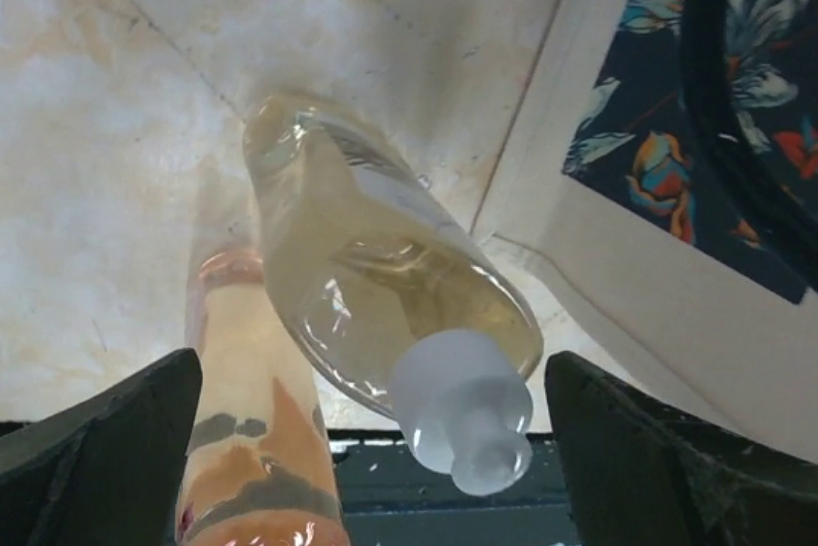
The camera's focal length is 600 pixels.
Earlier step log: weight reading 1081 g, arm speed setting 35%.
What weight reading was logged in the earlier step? 1081 g
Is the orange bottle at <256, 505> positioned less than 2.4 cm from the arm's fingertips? no
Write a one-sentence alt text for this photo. Two dark gripper fingers reach toward containers on a pale, marbled tiled surface, with a floral-patterned item at the upper right.
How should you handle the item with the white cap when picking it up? Grip its sides gently, without squeezing
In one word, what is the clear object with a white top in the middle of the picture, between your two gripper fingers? Bottle
